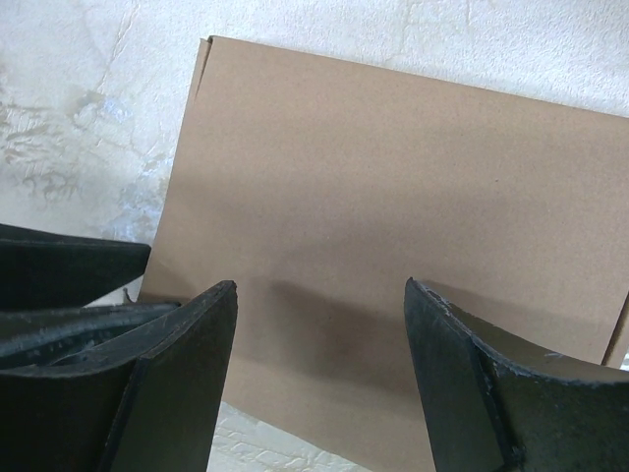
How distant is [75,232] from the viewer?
0.833 ft

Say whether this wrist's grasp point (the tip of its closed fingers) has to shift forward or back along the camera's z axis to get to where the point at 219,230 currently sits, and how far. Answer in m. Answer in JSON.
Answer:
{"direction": "forward", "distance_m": 0.026}

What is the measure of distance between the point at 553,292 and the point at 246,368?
132 mm

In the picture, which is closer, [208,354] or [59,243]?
[208,354]

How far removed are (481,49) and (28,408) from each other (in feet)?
0.646

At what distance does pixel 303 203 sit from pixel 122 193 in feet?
0.456

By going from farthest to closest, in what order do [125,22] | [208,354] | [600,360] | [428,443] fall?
[125,22], [428,443], [600,360], [208,354]

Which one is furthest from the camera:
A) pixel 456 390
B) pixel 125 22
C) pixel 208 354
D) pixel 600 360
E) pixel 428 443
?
pixel 125 22

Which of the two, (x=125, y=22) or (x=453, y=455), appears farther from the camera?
(x=125, y=22)

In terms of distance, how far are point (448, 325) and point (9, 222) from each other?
0.312 m

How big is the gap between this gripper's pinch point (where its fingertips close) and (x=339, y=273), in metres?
0.017

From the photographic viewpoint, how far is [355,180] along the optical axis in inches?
6.24

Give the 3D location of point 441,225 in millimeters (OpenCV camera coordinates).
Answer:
(46, -6, 150)

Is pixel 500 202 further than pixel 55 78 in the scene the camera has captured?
No

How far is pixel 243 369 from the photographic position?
0.179m

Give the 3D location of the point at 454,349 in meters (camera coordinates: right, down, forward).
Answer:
(0.032, 0.026, 0.093)

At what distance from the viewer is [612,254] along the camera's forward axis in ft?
0.453

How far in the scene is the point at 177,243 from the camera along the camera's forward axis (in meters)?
0.181

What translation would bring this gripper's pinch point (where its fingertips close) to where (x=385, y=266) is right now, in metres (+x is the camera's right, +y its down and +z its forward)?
(0.027, -0.008, 0.008)

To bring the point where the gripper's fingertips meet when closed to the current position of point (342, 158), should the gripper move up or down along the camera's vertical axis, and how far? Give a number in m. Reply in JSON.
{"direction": "up", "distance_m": 0.052}

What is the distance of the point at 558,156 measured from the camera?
14.0cm

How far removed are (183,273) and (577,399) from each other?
0.165 m

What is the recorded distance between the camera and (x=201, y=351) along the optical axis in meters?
0.107

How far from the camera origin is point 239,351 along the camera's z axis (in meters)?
0.178

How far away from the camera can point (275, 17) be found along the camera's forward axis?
0.201 meters

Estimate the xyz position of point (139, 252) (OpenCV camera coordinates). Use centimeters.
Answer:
(-8.8, 0.5, 18.5)

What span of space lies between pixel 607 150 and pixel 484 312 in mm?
73
